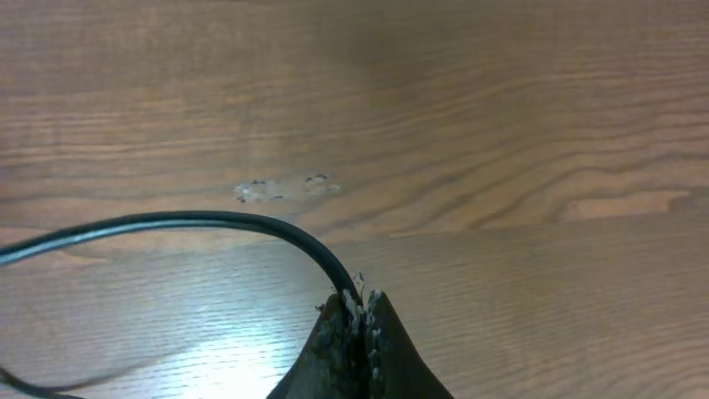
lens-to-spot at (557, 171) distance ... 30.2cm.
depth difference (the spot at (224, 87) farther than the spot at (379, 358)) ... 21.3cm.
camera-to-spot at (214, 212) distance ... 27.7cm.
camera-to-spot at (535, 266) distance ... 30.3cm.
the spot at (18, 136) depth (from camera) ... 26.3cm.
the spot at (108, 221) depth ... 27.1cm.
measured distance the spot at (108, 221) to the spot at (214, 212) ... 7.9cm.
